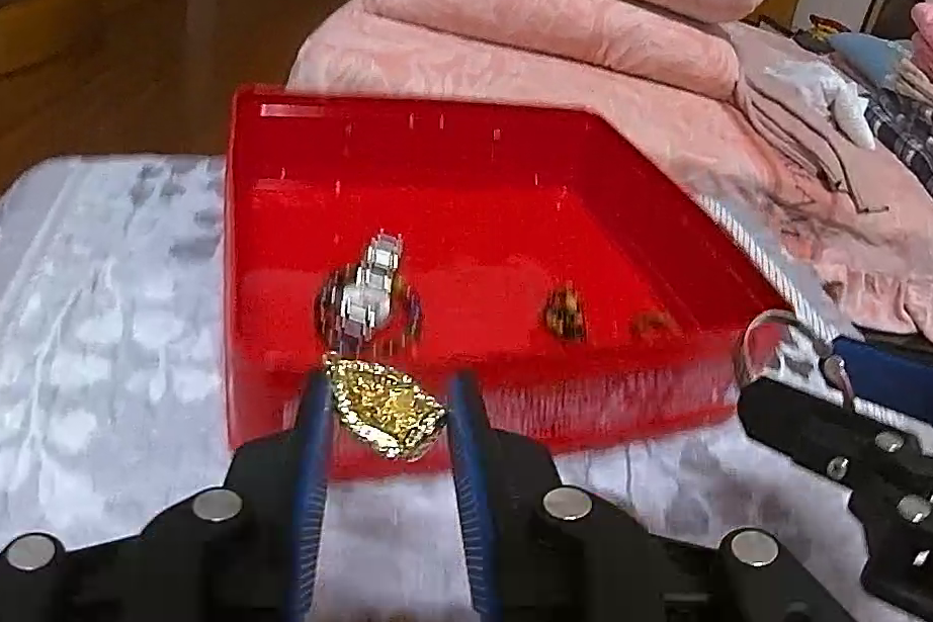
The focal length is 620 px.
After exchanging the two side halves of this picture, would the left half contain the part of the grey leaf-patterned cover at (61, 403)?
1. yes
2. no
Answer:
2.
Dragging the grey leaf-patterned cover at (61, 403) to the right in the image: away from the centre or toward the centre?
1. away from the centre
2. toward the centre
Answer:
2.
